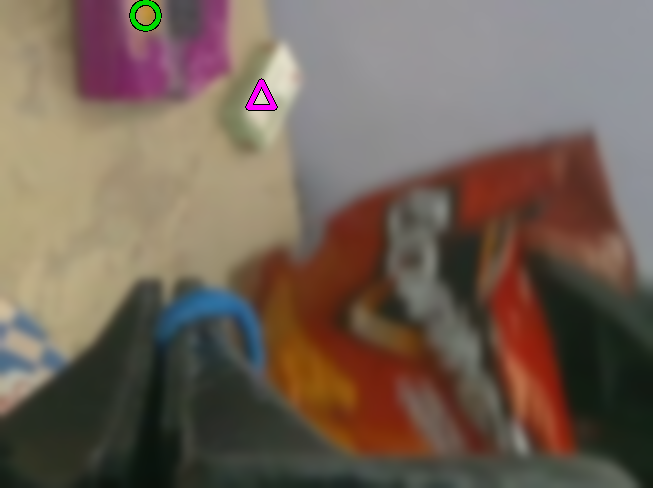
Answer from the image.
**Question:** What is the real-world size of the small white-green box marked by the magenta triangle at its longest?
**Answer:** 11.8 centimeters

